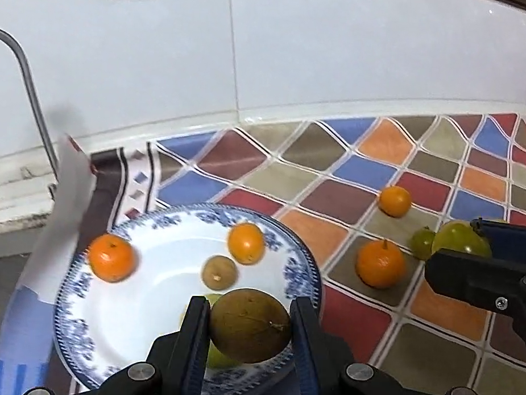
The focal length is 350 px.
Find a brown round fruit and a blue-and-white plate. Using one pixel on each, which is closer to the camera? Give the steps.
Brown round fruit: pixel (249, 325), depth ≈ 10.2 cm
Blue-and-white plate: pixel (163, 264), depth ≈ 30.6 cm
Compare the depths: 10.2 < 30.6
Closer: brown round fruit
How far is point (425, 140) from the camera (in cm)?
46.9
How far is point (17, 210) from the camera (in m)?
0.406
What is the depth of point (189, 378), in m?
0.080
